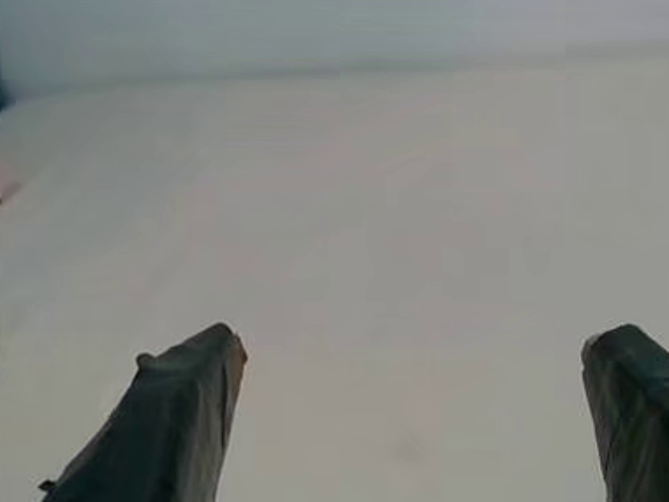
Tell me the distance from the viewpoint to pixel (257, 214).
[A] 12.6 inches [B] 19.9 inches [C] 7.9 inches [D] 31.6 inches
[D] 31.6 inches
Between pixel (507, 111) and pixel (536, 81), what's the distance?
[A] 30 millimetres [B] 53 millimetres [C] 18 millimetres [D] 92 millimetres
[D] 92 millimetres
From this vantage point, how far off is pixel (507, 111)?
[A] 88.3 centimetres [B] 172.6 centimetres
[A] 88.3 centimetres
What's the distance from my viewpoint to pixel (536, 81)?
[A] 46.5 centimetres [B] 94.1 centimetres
[B] 94.1 centimetres
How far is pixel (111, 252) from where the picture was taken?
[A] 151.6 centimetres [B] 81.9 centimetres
[B] 81.9 centimetres
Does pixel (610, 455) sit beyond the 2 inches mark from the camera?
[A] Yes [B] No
[A] Yes
